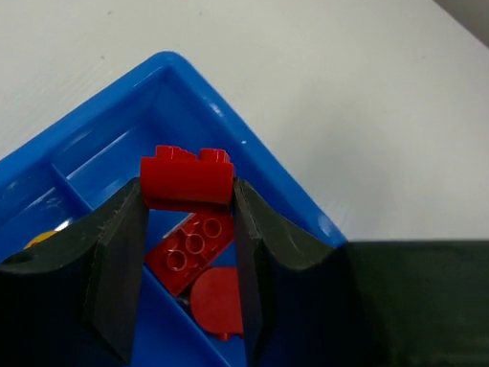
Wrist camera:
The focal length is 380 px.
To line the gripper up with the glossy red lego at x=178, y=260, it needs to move 1.1 centimeters left.
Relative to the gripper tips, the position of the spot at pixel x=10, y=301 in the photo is lower.
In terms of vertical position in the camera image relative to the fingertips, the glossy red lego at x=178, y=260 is further down.
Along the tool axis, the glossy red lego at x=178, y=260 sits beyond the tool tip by 1.3 centimeters.
